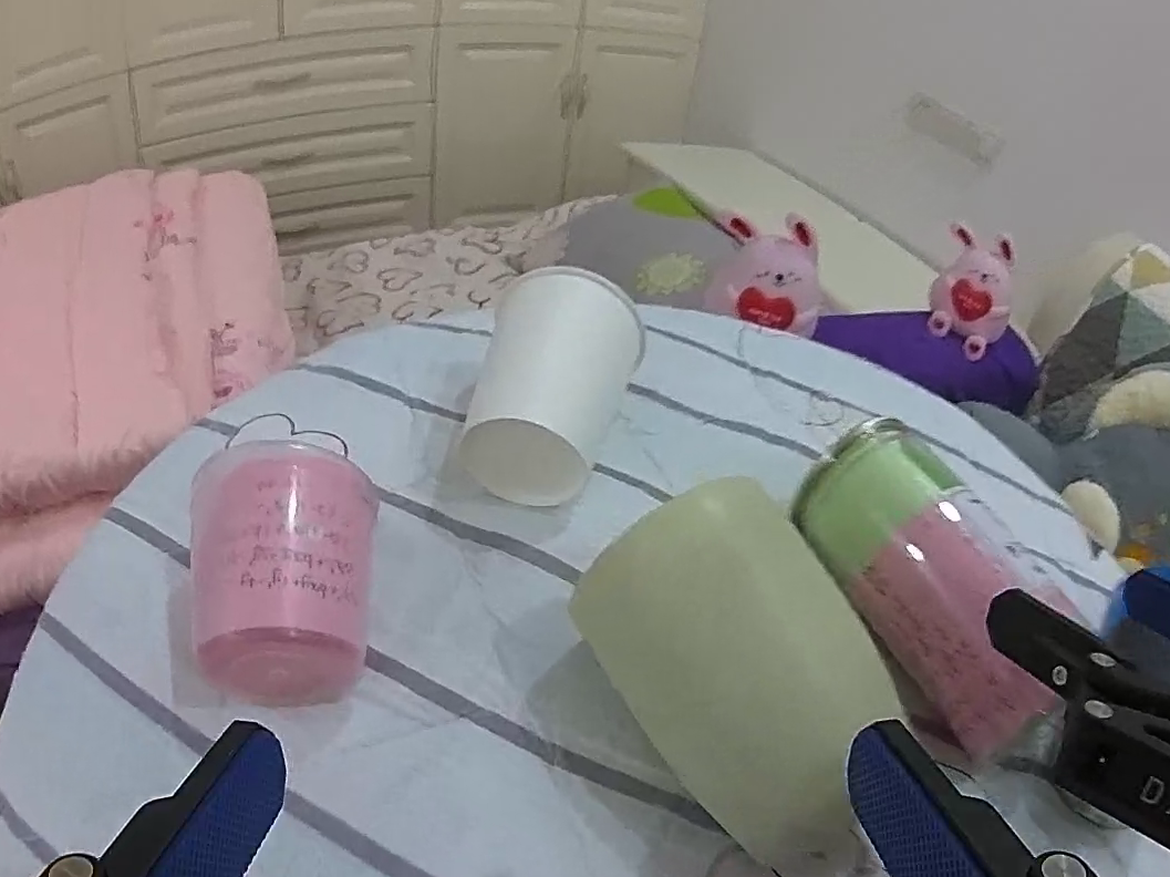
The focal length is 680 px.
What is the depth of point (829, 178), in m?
1.371
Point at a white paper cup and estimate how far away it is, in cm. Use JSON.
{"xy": [549, 384], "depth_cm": 25.8}
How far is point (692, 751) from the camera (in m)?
0.174
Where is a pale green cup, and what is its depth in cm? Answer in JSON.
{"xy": [732, 667], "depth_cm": 16.9}
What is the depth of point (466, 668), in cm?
23.0
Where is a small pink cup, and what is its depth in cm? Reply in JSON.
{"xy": [277, 565], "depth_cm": 19.0}
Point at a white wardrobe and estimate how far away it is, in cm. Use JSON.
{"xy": [244, 1], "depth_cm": 112.4}
